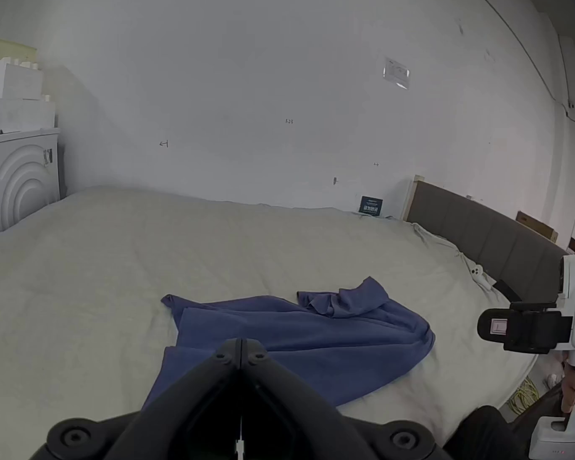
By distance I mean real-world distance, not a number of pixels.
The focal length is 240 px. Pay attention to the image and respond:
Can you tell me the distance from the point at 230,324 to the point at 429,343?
1.401 ft

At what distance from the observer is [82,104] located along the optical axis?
843 mm

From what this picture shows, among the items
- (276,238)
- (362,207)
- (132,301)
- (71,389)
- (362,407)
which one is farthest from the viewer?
(362,207)

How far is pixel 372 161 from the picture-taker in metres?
1.441

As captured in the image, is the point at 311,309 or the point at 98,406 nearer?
the point at 98,406

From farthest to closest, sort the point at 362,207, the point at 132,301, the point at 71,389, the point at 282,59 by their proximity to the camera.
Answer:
the point at 362,207 → the point at 282,59 → the point at 132,301 → the point at 71,389

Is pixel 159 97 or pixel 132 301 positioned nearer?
pixel 132 301

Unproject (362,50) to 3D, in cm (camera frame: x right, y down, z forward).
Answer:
(50.8, -108.0, 116.0)

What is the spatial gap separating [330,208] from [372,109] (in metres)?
0.681

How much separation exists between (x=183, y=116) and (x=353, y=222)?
1033mm

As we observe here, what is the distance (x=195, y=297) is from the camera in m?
0.448

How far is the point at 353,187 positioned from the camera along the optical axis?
1.472 meters

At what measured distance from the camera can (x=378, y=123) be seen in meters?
1.361

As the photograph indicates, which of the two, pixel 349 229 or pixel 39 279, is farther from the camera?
pixel 349 229

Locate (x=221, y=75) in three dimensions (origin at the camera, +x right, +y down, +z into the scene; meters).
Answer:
(-0.304, -0.800, 1.032)

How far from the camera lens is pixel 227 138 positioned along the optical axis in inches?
45.90

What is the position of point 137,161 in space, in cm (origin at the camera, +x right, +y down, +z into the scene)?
(-78.5, -38.1, 106.2)

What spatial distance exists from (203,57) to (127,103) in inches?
18.51

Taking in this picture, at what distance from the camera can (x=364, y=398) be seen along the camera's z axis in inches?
12.52

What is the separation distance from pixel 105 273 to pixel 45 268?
6.78 inches

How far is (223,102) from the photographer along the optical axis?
3.576ft

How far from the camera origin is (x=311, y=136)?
1283 mm

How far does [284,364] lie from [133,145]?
4.090 ft
